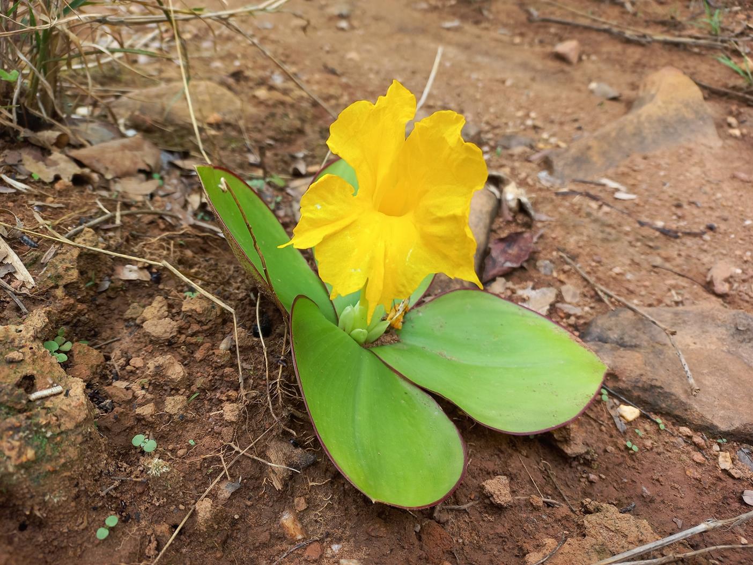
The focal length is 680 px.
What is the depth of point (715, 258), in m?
0.36
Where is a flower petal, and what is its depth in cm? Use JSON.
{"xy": [439, 193], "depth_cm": 22.9}
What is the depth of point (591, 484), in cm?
27.2
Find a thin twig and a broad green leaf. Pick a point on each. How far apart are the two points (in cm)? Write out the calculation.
Thin twig: pixel (644, 315), depth ≈ 32.8 cm
Broad green leaf: pixel (495, 362), depth ≈ 28.5 cm
Offset in the image plane ≈ 8.1 cm
Depth offset = 32.8 − 28.5 = 4.3 cm
Total distance = √(offset in the image plane² + depth offset²) = √(8.1² + 4.3²) = 9.2 cm
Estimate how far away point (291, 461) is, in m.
0.25
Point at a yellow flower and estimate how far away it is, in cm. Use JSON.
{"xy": [392, 200], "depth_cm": 24.4}
